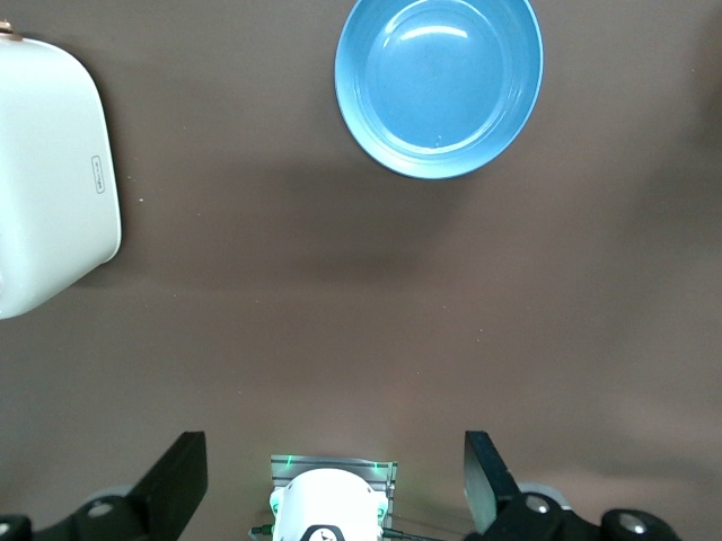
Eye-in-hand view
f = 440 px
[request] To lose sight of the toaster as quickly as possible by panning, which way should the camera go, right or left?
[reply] right
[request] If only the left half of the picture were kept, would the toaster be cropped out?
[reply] no
